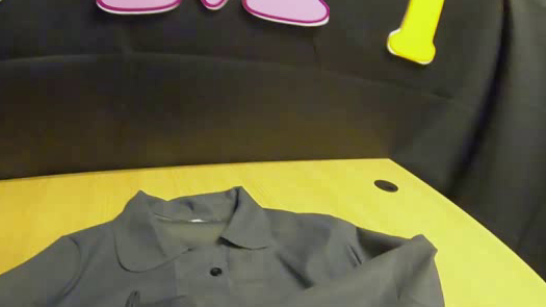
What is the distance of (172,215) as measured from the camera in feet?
1.469

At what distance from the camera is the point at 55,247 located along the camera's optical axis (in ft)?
1.118

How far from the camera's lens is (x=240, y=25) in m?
0.490

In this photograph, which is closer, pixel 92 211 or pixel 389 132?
pixel 92 211

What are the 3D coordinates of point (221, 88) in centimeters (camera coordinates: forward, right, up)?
(54.6, -8.1, 12.4)

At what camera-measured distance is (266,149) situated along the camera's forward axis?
66.4 centimetres

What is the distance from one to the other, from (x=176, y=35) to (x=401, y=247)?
17.37 inches

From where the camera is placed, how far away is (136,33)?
0.432m

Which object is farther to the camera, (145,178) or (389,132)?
(389,132)

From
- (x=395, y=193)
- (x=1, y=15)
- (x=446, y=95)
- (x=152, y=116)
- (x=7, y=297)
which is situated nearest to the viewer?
(x=7, y=297)

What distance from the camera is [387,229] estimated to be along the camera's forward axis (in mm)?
519

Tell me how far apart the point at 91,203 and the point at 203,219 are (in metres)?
0.186

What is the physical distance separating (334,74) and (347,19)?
12.4cm

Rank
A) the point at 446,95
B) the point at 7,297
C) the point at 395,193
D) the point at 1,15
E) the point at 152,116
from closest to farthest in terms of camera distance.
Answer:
the point at 7,297
the point at 1,15
the point at 152,116
the point at 395,193
the point at 446,95

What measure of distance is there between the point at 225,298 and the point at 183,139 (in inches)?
13.67

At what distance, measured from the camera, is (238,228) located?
44.5 cm

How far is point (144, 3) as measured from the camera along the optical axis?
0.408 m

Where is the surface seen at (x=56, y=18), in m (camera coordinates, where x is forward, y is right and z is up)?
(0.363, -0.276, 0.236)

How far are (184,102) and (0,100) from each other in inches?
11.93

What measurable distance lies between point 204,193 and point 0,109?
1.241 feet

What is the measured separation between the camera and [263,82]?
568 mm

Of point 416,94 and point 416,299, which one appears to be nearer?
point 416,299

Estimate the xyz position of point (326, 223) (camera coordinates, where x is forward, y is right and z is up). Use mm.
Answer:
(441, 75, -103)
